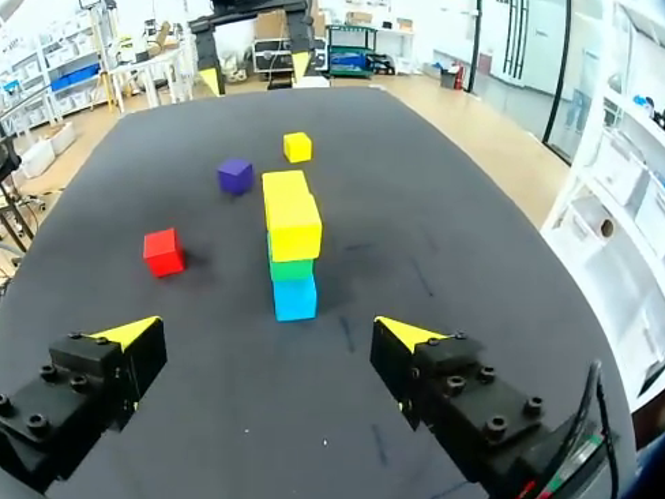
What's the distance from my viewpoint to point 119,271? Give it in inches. The camera is 8.9in from point 119,271.
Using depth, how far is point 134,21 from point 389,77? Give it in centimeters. The distance is about 382.0cm.
